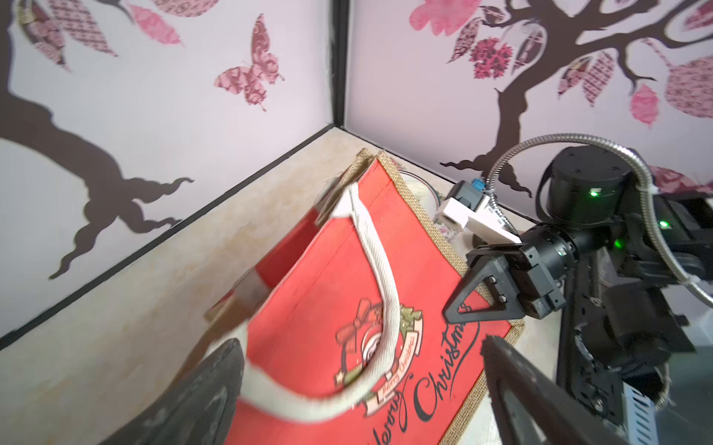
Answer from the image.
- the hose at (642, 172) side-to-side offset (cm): right: 26
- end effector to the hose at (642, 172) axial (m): 0.16
